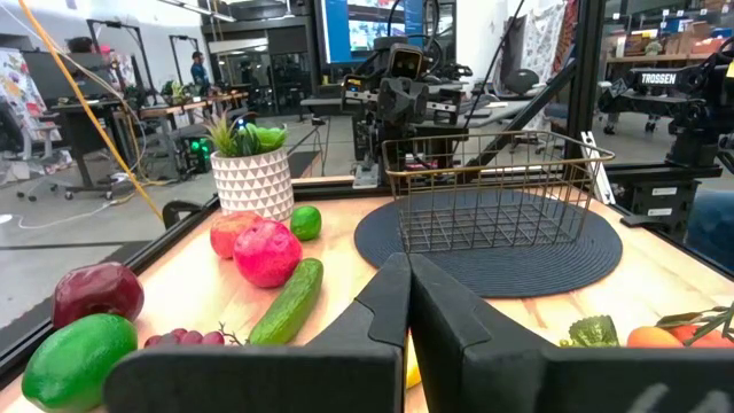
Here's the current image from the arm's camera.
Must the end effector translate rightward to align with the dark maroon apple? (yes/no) No
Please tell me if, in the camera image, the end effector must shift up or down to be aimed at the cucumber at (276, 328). down
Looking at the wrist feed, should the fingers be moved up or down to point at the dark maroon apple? down
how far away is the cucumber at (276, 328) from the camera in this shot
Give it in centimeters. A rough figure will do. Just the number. 33
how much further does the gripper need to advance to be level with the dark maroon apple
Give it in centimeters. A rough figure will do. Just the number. 22
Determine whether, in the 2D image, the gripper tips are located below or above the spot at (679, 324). Above
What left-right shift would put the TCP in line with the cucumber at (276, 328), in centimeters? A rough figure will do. left by 9
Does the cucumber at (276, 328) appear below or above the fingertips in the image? Below
